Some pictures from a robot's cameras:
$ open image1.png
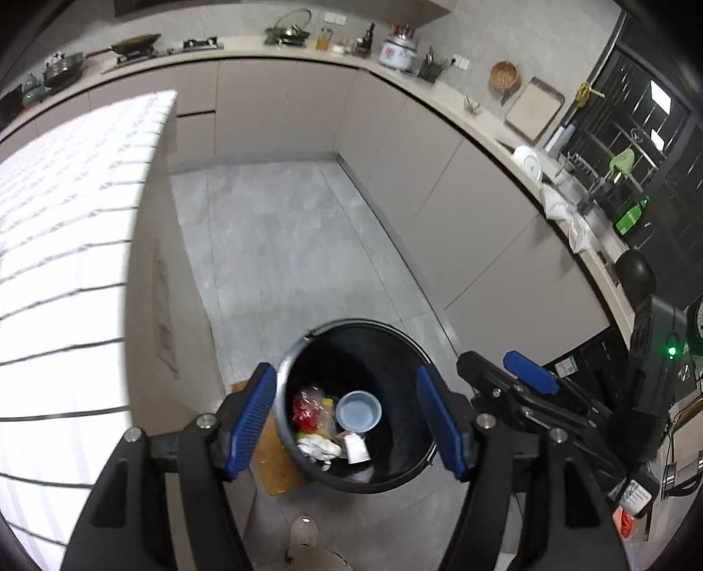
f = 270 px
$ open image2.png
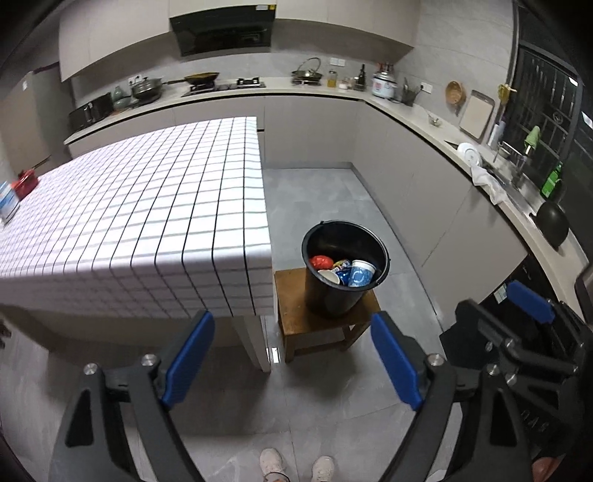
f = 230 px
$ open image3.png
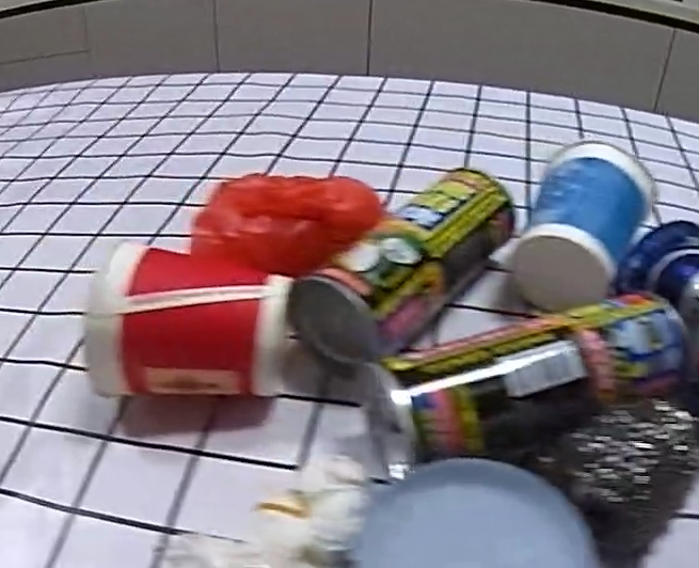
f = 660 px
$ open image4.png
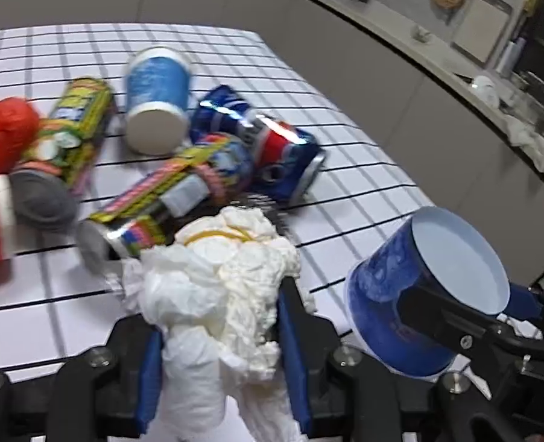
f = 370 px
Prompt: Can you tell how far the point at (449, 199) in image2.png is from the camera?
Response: 95 centimetres

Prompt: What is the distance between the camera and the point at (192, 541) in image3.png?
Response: 20 centimetres

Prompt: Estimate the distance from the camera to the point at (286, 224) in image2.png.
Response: 160 centimetres

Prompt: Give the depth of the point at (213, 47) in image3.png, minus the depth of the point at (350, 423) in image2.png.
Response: 95 centimetres

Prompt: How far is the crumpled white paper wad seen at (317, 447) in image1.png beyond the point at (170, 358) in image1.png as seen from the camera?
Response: 14 centimetres

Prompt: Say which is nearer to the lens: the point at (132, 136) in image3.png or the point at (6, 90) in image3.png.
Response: the point at (132, 136) in image3.png

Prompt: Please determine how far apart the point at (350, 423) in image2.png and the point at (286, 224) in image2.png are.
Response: 131 centimetres

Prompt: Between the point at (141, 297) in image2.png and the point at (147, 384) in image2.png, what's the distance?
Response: 35 centimetres

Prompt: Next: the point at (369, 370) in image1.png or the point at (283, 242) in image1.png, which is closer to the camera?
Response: the point at (369, 370) in image1.png

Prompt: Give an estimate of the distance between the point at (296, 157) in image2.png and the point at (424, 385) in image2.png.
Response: 216 centimetres

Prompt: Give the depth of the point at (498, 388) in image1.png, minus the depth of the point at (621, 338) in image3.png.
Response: -11 centimetres

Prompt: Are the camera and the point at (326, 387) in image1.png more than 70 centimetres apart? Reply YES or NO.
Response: NO

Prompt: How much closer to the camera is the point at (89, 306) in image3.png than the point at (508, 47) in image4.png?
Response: 115 centimetres

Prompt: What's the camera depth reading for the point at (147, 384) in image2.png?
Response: 6 centimetres

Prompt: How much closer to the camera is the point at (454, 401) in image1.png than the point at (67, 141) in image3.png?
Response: 45 centimetres

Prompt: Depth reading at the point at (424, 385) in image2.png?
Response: 6 centimetres

